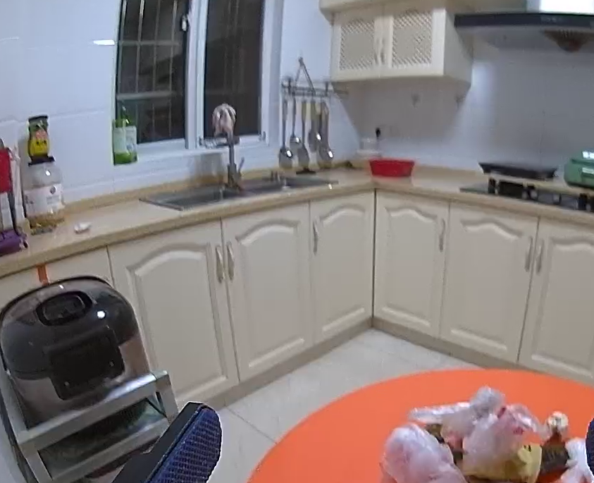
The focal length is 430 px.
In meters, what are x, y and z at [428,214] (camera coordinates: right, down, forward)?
(0.693, -0.146, 2.245)

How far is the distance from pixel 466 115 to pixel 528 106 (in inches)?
16.69

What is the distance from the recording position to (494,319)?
2059 mm

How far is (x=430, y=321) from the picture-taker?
2.354 meters

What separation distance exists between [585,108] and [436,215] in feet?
3.395

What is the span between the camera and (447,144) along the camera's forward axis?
265.1cm

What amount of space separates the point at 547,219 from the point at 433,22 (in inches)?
51.91

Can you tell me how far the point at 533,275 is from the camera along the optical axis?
183.3cm

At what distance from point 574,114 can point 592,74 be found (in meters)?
0.256

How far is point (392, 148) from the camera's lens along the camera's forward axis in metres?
3.000

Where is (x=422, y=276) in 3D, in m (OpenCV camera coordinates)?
(0.693, 0.191, 2.355)

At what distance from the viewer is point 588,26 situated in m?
1.508

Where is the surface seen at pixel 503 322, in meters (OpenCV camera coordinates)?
(1.037, 0.413, 2.019)

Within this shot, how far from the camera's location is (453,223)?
215.7 centimetres

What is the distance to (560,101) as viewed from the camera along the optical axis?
2.006 metres

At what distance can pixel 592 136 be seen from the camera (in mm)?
1900

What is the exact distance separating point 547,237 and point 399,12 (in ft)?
5.348
